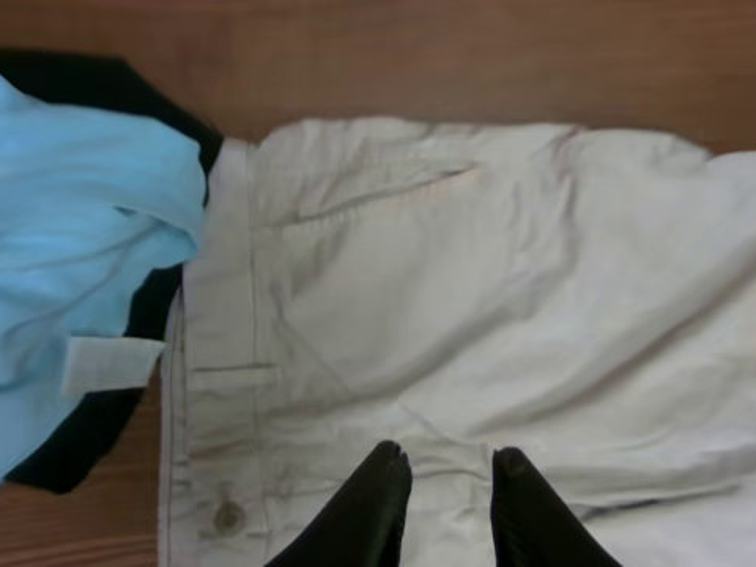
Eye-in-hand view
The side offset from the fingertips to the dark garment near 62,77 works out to 7.3 in to the left.
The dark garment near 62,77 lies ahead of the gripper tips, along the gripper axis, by 7.4 in.
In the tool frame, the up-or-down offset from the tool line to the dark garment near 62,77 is 2.1 in up.
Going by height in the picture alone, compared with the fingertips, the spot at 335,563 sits lower.
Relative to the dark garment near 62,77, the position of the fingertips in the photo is lower.
